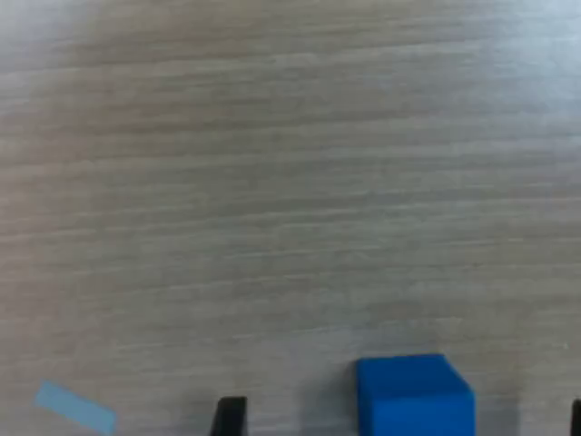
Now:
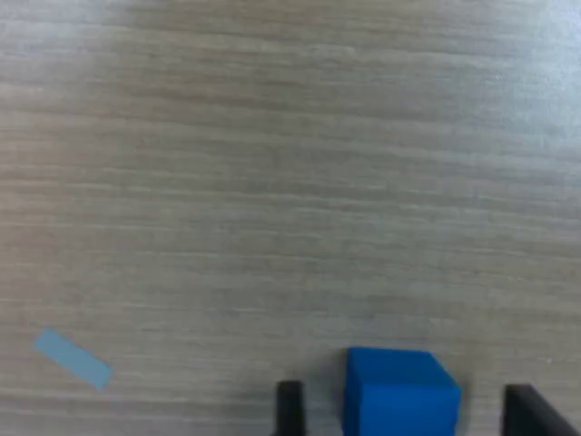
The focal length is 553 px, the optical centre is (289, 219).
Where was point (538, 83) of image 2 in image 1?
[513, 60]
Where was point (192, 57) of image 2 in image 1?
[150, 88]
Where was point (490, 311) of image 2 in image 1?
[496, 303]
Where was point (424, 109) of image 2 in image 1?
[397, 105]
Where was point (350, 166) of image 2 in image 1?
[329, 175]
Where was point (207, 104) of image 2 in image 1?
[172, 133]
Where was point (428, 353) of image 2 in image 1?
[439, 356]
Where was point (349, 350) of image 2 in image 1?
[356, 363]
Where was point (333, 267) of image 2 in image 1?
[327, 280]
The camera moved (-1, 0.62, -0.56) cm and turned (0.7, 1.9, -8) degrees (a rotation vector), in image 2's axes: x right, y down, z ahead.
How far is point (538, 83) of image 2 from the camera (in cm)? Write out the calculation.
Same point in image 1: (513, 60)
Lens distortion: small
Corrected for the turn = (513, 60) rotated by (-0.7, -1.9, 8) degrees = (510, 100)
Parallax in x = 510 - 538 = -28 px
Pixels from centre = 510 - 289 = 221 px
Depth = (focal length × move right - pixels from centre × move ahead) / parallax = (553 × (-1) - 221 × (-0.56)) / (-28) = (-553 - (-123.76)) / (-28) = -429.24 / (-28) = 15.3 cm
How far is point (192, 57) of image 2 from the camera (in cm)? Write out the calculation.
Same point in image 1: (150, 88)
Lens distortion: small
Corrected for the turn = (150, 88) rotated by (-0.7, -1.9, 8) degrees = (150, 75)
Parallax in x = 150 - 192 = -42 px
Pixels from centre = 150 - 289 = -139 px
Depth = (focal length × move right - pixels from centre × move ahead) / parallax = (553 × (-1) - (-139) × (-0.56)) / (-42) = (-553 - 77.84) / (-42) = -630.84 / (-42) = 15.0 cm
